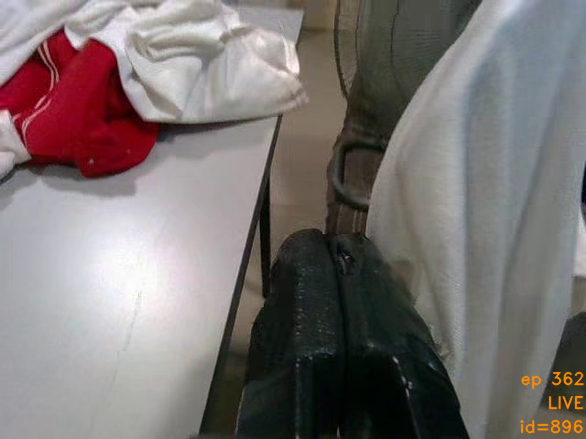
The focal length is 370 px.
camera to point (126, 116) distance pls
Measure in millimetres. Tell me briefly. About 285 millimetres from the camera.
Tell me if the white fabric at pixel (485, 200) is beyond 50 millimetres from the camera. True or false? True
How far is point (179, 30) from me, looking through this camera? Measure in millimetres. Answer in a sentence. The camera is 281 millimetres from point (179, 30).
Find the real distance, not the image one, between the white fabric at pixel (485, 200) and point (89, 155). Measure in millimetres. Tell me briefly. Just about 253 millimetres.
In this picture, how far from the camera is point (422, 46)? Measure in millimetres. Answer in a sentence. That's 563 millimetres.
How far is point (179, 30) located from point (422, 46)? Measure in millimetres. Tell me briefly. About 424 millimetres.
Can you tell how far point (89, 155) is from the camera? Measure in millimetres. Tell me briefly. Maybe 250 millimetres.
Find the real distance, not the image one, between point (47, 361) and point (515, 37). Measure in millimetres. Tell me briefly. About 222 millimetres apart.
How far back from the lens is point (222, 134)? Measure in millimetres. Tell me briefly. Roughly 317 millimetres from the viewpoint.
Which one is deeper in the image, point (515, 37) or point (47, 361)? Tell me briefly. Point (47, 361).
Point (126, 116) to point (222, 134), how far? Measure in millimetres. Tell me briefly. 77 millimetres or so.
